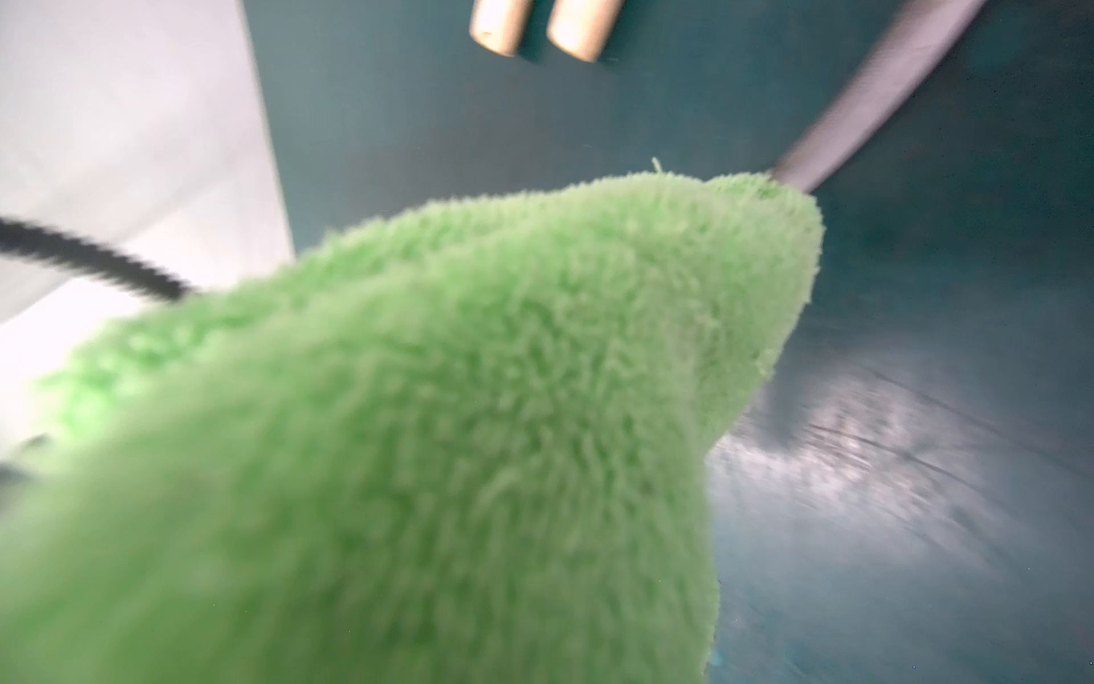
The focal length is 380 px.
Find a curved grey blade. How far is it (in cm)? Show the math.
Position in the image: (929, 27)
Opposite edges: (858, 71), (900, 105)
Size in the image = √((900 - 858)² + (105 - 71)²) = 54 px
True size ≈ 1.7 cm
Depth = focal length · true size / size in the image = 380 · 1.7 / 54 = 12.0 cm
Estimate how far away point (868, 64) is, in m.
0.127
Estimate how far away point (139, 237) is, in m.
0.519
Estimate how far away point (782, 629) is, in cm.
19.2
